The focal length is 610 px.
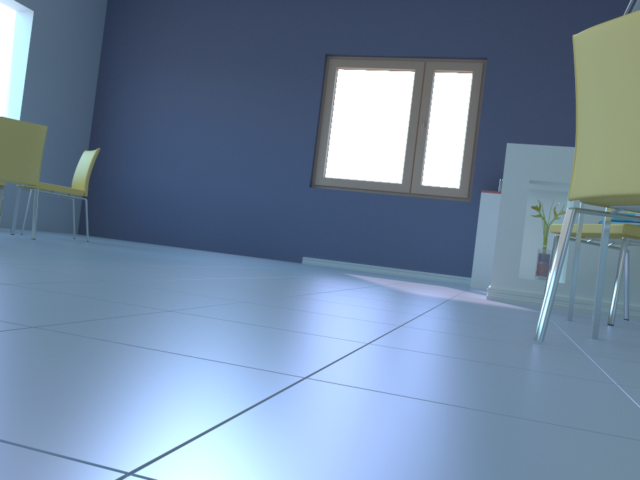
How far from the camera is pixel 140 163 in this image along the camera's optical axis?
20.5ft

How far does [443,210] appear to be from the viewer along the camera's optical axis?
5.36 meters

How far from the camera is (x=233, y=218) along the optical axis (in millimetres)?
5925

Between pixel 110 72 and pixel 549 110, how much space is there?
4366 mm

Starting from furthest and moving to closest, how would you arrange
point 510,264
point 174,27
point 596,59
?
point 174,27, point 510,264, point 596,59

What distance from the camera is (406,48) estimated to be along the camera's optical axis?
5.52m

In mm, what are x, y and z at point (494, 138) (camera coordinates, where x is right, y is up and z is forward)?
(1501, 872, 5264)

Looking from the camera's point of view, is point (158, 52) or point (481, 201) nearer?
point (481, 201)

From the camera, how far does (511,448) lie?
1.74 feet

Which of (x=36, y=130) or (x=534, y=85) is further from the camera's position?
(x=534, y=85)

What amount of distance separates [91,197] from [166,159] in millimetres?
945

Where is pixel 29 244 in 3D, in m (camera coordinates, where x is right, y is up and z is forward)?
(-1.48, -0.02, 3.10)

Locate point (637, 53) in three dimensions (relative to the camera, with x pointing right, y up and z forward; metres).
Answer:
(0.63, 0.37, 1.22)

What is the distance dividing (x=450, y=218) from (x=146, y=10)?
12.4 ft

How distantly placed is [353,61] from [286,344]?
201 inches

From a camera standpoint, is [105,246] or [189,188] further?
[189,188]

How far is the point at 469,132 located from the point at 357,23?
4.82 ft

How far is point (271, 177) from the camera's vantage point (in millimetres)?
5831

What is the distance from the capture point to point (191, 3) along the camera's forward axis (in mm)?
6171

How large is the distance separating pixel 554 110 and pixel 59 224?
4.78 meters

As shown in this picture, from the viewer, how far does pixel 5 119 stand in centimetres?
356

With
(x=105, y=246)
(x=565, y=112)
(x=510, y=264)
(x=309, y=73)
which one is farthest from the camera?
(x=309, y=73)

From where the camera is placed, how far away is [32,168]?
12.3 ft
